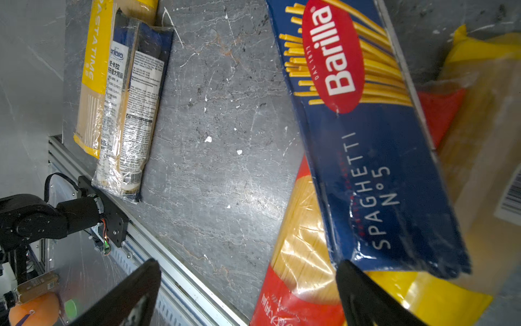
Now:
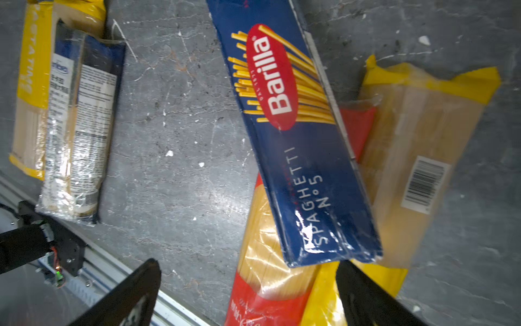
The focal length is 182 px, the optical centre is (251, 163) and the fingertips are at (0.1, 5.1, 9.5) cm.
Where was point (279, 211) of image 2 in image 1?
[328, 205]
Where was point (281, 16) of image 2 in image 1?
out of view
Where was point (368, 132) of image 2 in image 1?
[451, 121]
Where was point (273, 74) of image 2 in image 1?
[334, 49]
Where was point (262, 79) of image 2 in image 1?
[319, 55]
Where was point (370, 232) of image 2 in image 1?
[454, 242]
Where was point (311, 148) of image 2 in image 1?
[377, 134]
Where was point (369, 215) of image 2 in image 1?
[454, 221]
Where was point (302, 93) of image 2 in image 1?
[370, 69]
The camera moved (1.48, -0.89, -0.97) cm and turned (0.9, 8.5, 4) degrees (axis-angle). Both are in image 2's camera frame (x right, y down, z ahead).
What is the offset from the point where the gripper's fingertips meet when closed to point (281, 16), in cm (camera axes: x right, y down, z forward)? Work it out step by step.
Same point in image 1: out of view, so can't triangulate
Depth by eye ~ 13.8 cm
Right of the camera ~ 2.3 cm
Down from the camera ~ -10.3 cm
Offset = (right, down, depth) - fingertips = (2.3, -10.3, 13.8) - (0.1, 5.1, 9.5) = (2.2, -15.4, 4.3) cm
Would closing now pinch that exact spot? no
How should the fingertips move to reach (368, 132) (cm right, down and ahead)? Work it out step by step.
Same point in image 1: (451, 121)
Lens distortion: small
Corrected for the turn = (451, 121) rotated by (-0.9, -8.5, -4) degrees = (396, 118)
Disparity in x = 396 - 368 = 28 px
Pixels from centre = 396 - 251 = 145 px
Depth = (focal length * move right - pixels from centre * move ahead) / disparity = (182 * 1.48 - 145 * (-0.97)) / 28 = (269.36 - (-140.65)) / 28 = 410.01 / 28 = 14.6 cm
Right of the camera ~ 9.5 cm
Down from the camera ~ -2.3 cm
Offset = (right, down, depth) - fingertips = (9.5, -2.3, 14.6) - (0.1, 5.1, 9.5) = (9.4, -7.4, 5.1) cm
Would closing now pinch that exact spot? no
